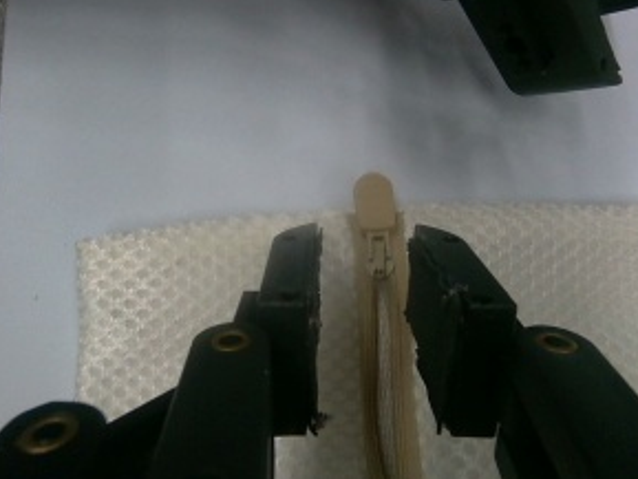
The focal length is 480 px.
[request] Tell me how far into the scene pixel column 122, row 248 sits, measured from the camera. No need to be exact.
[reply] ~13cm.
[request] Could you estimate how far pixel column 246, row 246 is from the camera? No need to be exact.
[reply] ~13cm.
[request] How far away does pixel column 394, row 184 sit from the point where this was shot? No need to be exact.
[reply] ~15cm.
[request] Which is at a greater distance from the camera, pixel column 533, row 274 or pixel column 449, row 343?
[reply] Pixel column 533, row 274.
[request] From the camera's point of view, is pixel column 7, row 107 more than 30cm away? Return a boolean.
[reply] False
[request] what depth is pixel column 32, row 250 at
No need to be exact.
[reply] ~14cm.
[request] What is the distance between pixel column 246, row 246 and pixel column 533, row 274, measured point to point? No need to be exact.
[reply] ~8cm.
